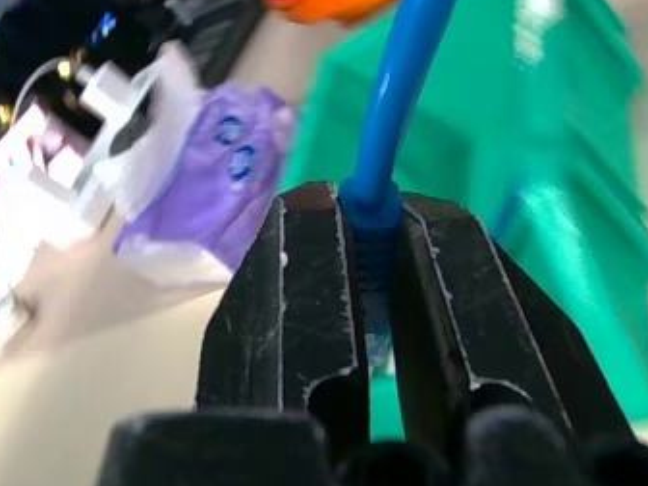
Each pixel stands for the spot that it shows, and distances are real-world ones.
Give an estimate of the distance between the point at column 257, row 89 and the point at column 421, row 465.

~42.0 centimeters

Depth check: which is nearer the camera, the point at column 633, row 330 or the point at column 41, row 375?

The point at column 633, row 330

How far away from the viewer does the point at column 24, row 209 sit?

~65.7 centimeters

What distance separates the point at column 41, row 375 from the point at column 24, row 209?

~16.1 centimeters

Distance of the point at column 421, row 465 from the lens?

~6.5 centimeters

